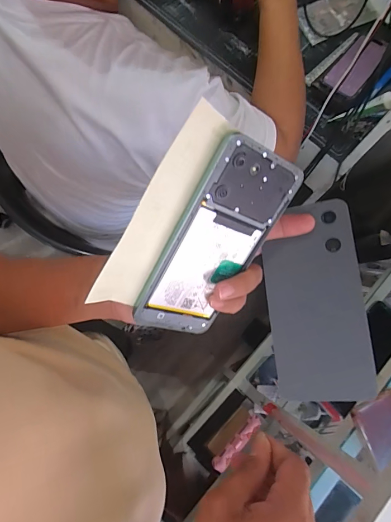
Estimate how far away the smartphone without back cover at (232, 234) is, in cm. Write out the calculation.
Endpoints: (266, 149), (159, 328)
True size ≈ 16.2 cm
Apparent size = √((266 − 159)² + (328 − 149)²) = 209 px
Focal length ≈ 340 px
Distance from the camera = focal length × true size / apparent size = 340 × 16.2 / 209 = 26.4 cm
